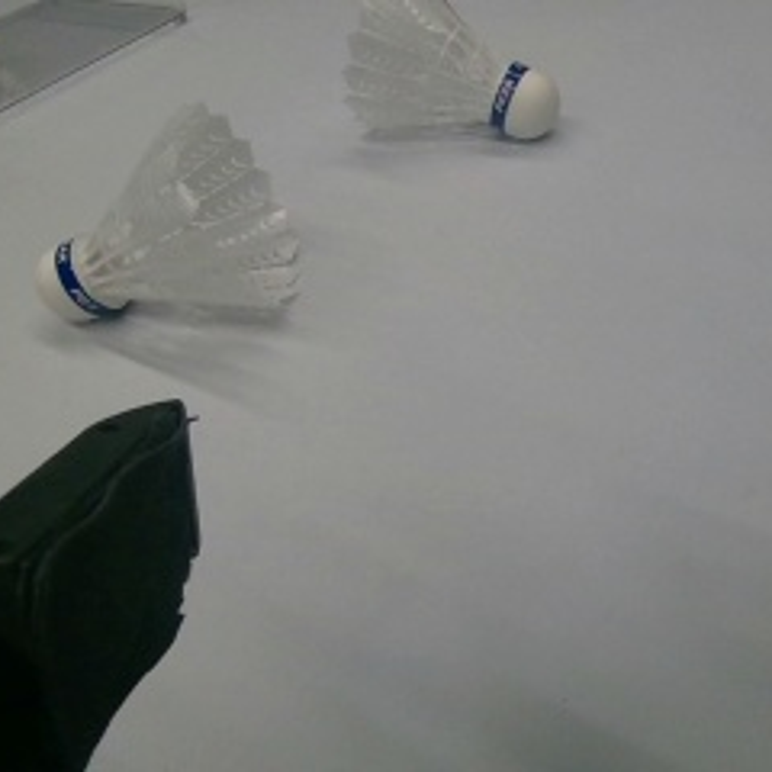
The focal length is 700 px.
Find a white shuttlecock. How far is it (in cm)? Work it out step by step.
Location: (429, 82)
Opposite edges: (352, 63), (539, 72)
Apparent size = √((539 − 352)² + (72 − 63)²) = 187 px
True size ≈ 7.3 cm
Distance from the camera = focal length × true size ÷ apparent size = 700 × 7.3 ÷ 187 = 27.3 cm
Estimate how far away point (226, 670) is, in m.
0.14
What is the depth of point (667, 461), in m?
0.17
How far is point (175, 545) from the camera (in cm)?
8.2
